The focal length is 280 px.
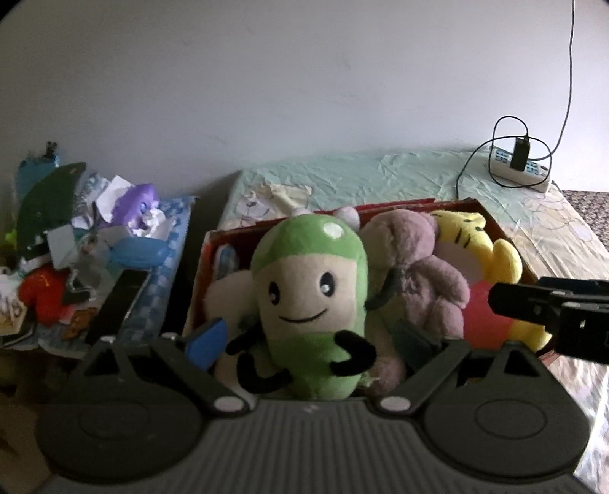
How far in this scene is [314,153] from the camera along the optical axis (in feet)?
2.090

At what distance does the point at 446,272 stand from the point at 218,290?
17.6cm

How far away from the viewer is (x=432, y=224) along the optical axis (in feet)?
0.753

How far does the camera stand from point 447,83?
51.2 centimetres

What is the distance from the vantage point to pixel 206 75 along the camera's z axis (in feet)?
1.611

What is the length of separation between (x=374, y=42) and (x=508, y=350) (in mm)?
609

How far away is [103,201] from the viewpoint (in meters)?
0.469

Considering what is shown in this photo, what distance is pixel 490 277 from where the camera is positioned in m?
0.203

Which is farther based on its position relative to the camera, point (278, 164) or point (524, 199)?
point (278, 164)

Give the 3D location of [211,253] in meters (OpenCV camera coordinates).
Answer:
(-0.100, 0.000, 0.265)

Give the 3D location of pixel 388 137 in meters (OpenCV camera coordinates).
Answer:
(0.175, -0.271, 0.612)

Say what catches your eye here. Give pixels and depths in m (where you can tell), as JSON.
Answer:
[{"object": "green plush", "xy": [310, 304], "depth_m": 0.161}, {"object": "red box", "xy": [385, 209]}]

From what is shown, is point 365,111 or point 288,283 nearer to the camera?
point 288,283

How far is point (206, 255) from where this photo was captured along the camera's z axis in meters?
0.253

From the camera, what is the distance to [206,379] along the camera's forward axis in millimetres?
69

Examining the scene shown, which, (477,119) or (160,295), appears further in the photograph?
(477,119)

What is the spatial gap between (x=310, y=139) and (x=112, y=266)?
494 millimetres

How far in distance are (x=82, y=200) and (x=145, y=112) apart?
0.831ft
